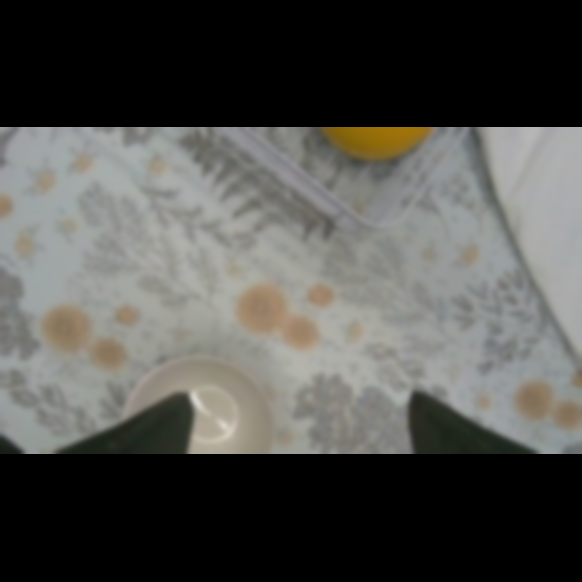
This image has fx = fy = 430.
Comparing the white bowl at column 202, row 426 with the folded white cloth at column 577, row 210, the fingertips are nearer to the white bowl.
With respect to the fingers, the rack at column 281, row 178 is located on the left.
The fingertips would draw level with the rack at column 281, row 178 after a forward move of 28 centimetres.
